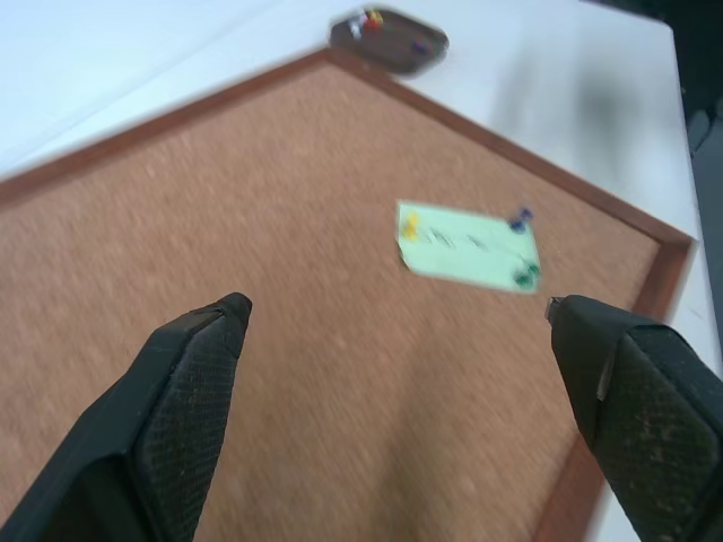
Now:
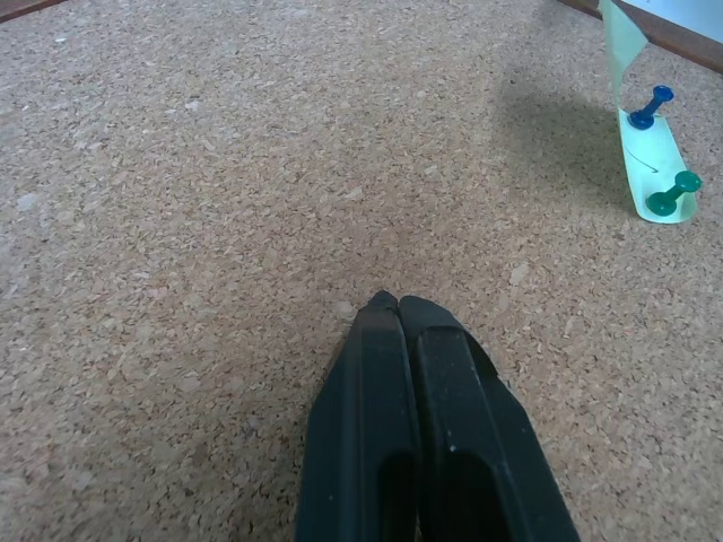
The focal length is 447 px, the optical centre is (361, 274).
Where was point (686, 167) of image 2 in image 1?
[543, 258]
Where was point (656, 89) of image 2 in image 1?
[523, 212]
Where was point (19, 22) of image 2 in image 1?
[122, 161]
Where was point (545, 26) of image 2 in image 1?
[462, 161]
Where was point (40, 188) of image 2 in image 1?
[156, 274]
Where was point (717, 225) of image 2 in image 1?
[558, 294]
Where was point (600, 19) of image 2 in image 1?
[498, 156]
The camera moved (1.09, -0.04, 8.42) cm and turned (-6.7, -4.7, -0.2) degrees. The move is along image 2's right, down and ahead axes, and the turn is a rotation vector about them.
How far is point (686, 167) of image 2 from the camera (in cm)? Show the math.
Same point in image 1: (543, 258)
Lens distortion: small
Without the rotation = (543, 258) rotated by (6.7, 4.7, 0.2) degrees = (590, 204)
Disparity in x = 590 - 686 = -96 px
Pixels from centre = 590 - 361 = 229 px
Depth = (focal length * move right - pixels from centre * move ahead) / disparity = (447 * 1.09 - 229 * 8.42) / (-96) = (487.23 - 1928.18) / (-96) = -1440.95 / (-96) = 15.0 cm
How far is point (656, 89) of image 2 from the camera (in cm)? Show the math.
Same point in image 1: (523, 212)
Lens distortion: small
Without the rotation = (523, 212) rotated by (6.7, 4.7, 0.2) degrees = (571, 155)
Disparity in x = 571 - 656 = -85 px
Pixels from centre = 571 - 361 = 210 px
Depth = (focal length * move right - pixels from centre * move ahead) / disparity = (447 * 1.09 - 210 * 8.42) / (-85) = (487.23 - 1768.2) / (-85) = -1280.97 / (-85) = 15.1 cm
